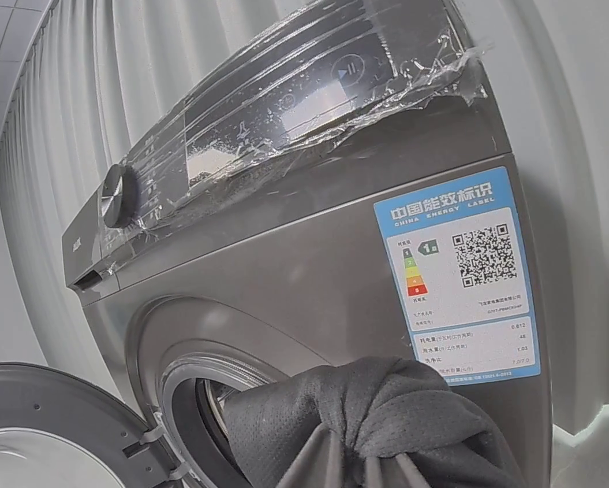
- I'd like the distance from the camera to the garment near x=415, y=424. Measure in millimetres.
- Its depth is about 69 mm.
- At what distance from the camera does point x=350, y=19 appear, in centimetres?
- Maybe 14 cm.
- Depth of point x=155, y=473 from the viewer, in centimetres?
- It's roughly 37 cm from the lens.
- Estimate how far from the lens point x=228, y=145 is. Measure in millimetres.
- Maybe 187 mm.
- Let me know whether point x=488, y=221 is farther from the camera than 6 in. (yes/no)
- no
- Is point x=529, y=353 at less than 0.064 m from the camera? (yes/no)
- no
